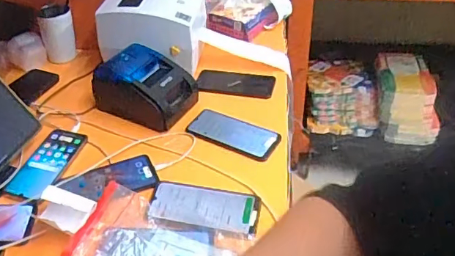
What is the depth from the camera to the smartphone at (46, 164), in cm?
82.5
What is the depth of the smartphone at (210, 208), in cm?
71.4
